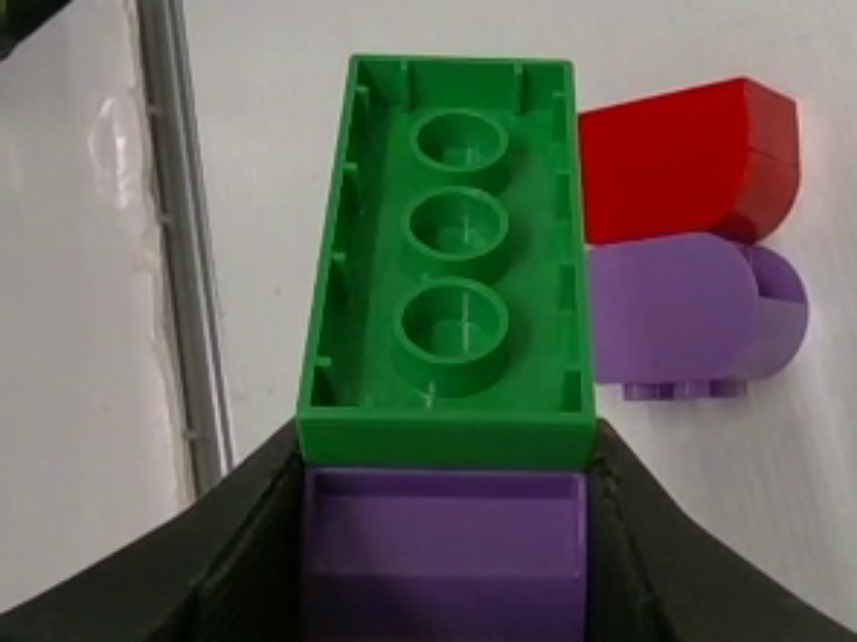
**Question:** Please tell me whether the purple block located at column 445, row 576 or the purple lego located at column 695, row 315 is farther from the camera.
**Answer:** purple lego

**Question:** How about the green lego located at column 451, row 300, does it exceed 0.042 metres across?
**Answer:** No

